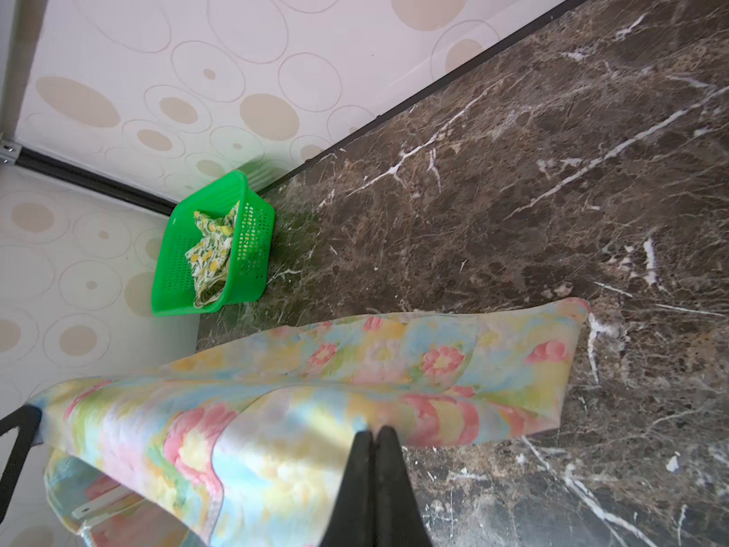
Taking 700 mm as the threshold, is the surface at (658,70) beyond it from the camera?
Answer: no
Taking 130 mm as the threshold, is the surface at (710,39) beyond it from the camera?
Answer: yes
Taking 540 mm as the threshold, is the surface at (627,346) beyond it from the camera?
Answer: no
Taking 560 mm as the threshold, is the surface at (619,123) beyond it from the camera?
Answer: no
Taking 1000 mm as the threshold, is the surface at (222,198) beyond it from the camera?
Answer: no
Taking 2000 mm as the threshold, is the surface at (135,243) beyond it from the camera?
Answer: no
